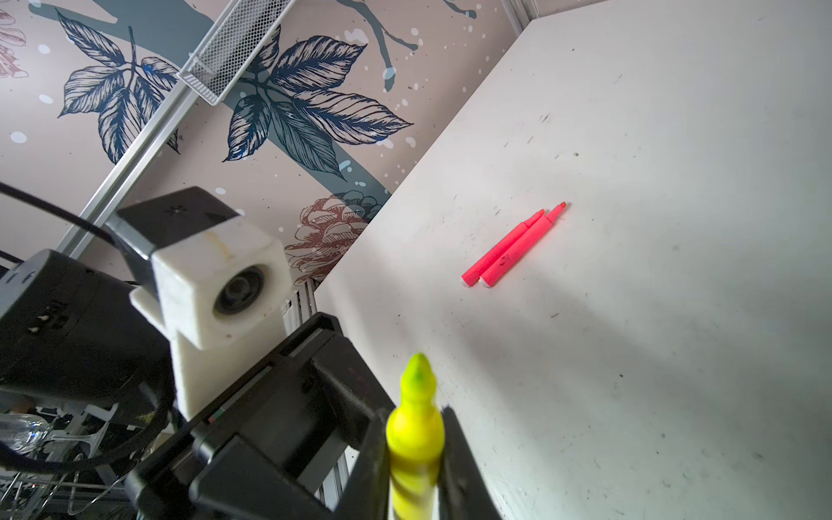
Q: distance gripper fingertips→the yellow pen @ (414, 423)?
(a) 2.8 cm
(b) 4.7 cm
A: (a)
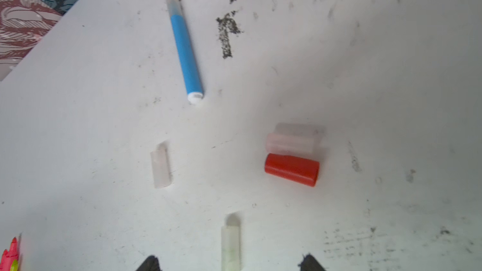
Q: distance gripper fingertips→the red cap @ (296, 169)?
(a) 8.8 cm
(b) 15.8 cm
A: (a)
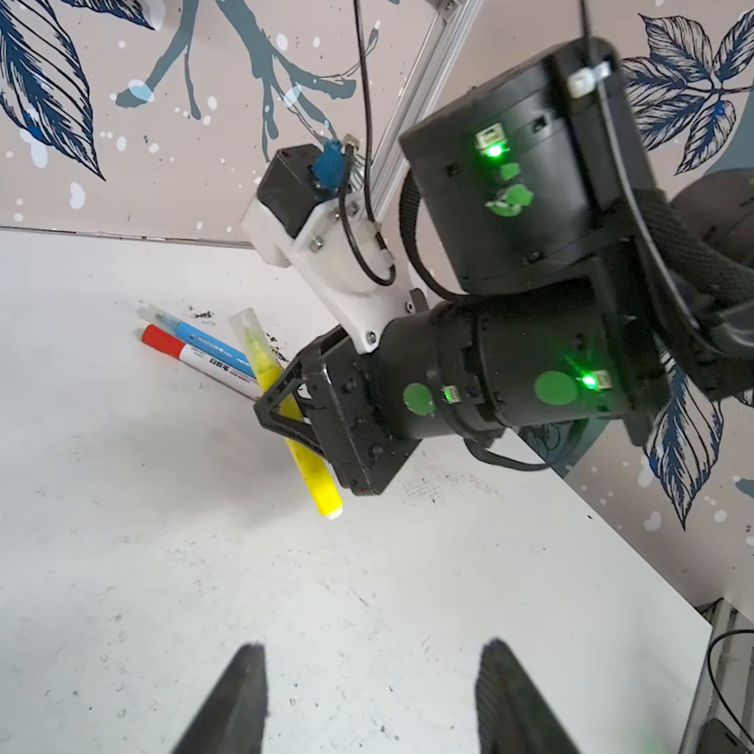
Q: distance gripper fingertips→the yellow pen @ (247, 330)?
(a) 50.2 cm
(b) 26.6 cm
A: (b)
